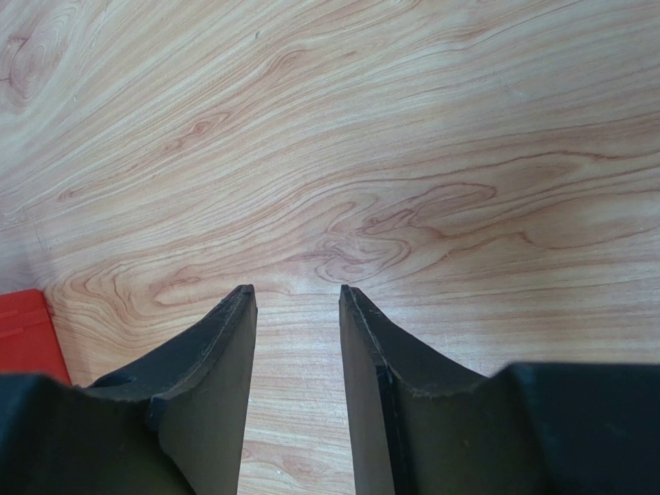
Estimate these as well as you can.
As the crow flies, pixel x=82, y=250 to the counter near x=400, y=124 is 25.3 centimeters.
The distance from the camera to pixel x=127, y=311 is 28.7 centimeters.
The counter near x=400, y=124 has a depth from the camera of 17.0 centimeters.
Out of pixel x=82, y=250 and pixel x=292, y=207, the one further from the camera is pixel x=82, y=250.
